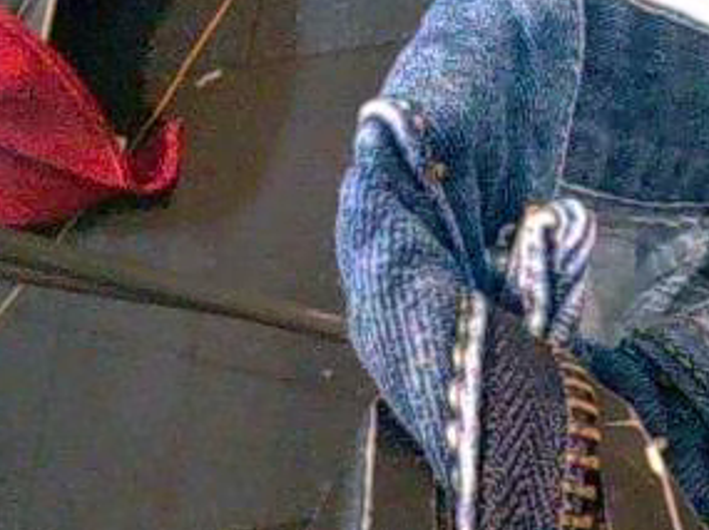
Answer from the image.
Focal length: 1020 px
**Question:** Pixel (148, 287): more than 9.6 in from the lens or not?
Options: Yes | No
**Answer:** Yes

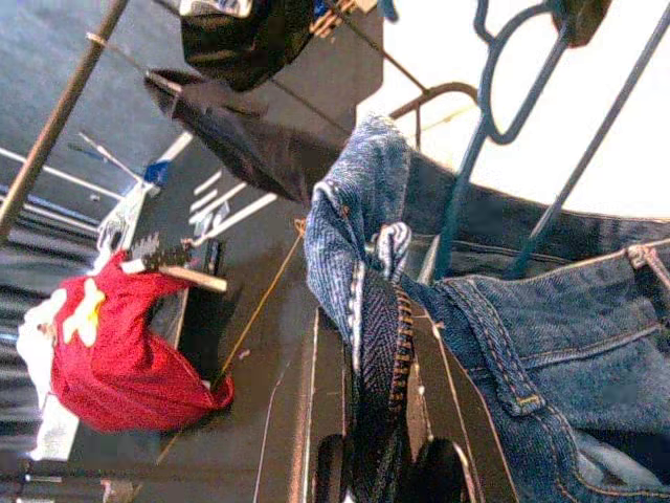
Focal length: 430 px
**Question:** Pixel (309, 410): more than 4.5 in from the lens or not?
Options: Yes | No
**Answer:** No

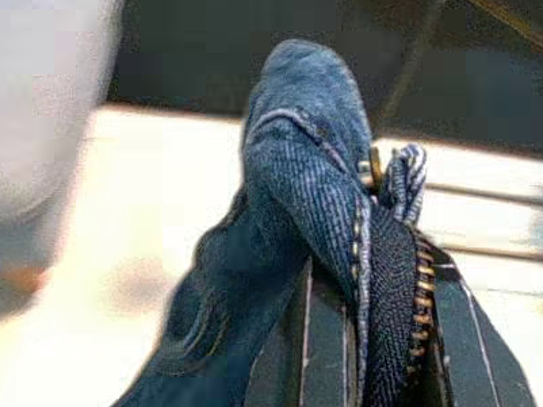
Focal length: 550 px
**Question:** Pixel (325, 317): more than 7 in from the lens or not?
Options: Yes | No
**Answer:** No

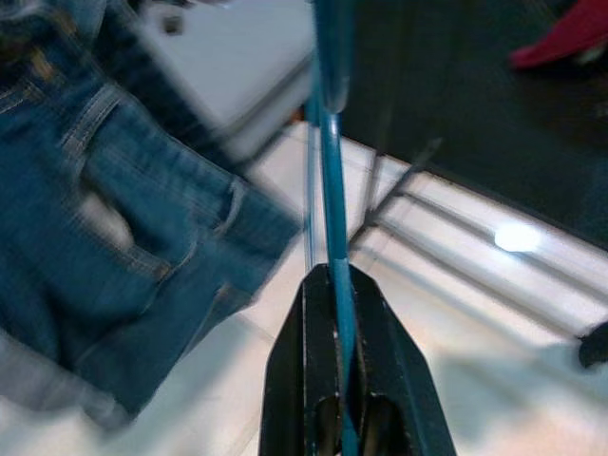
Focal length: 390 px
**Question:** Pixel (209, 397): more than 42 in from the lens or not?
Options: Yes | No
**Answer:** No

